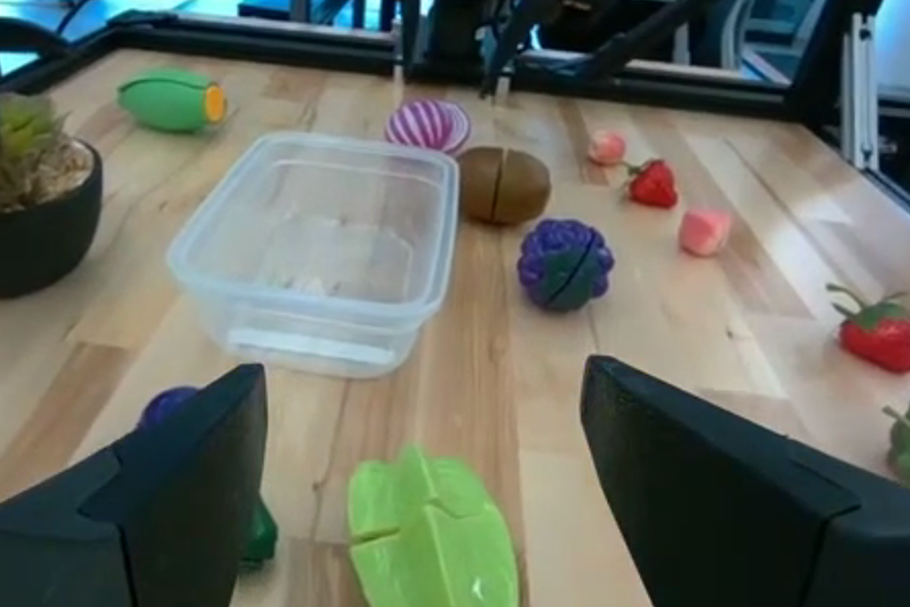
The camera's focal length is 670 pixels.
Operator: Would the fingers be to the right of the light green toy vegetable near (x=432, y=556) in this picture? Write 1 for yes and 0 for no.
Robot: 0
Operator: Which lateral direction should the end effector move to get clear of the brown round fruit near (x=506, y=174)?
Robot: left
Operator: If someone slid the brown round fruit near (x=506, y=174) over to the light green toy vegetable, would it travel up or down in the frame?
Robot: down
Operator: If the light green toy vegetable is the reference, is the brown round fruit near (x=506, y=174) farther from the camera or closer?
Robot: farther
